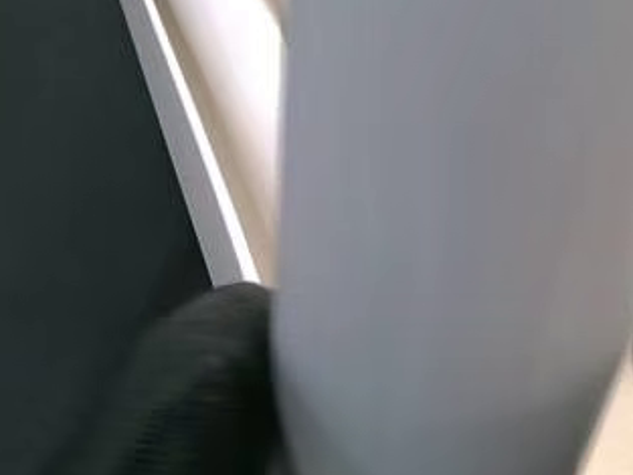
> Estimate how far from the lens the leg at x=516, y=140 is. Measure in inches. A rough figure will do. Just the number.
2
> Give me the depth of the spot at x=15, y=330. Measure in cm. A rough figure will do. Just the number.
20
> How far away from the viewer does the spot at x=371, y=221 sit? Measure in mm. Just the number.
63
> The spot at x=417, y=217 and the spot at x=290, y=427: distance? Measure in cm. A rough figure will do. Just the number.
3
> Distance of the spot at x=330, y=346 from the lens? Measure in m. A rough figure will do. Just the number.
0.07
